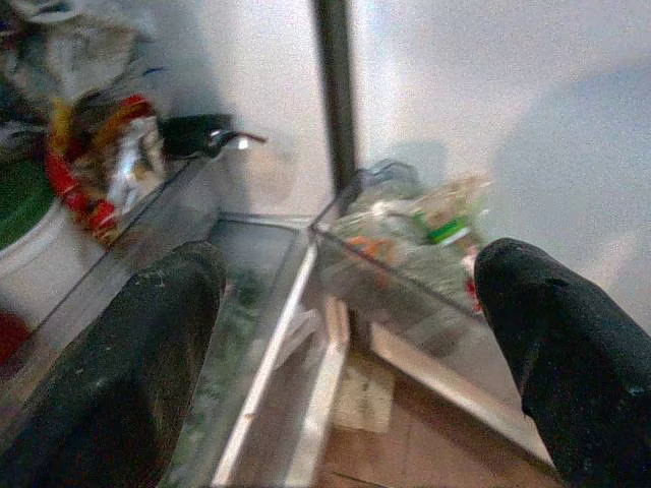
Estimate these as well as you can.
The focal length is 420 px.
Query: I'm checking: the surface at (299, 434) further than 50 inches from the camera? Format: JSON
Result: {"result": false}
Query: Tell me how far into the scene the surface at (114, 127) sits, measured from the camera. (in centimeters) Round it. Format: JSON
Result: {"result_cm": 36}
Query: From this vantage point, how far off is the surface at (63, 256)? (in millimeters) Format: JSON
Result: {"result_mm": 324}
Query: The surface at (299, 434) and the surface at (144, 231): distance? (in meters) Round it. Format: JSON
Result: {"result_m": 0.37}
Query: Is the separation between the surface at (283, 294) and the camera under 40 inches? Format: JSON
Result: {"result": true}
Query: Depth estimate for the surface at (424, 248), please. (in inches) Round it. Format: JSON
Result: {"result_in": 13}
